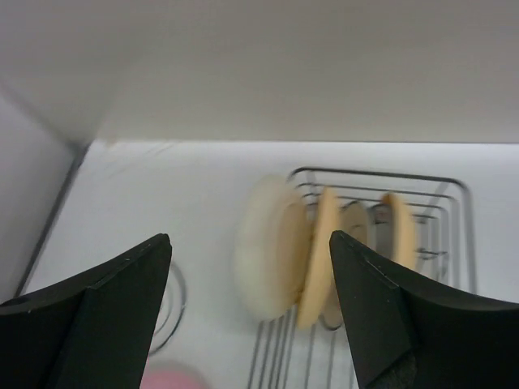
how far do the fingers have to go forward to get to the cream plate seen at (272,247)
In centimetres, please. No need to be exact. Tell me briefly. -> 11cm along the approach axis.
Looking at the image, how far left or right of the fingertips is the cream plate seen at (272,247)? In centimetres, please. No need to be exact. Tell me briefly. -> Estimate: 2cm to the right.
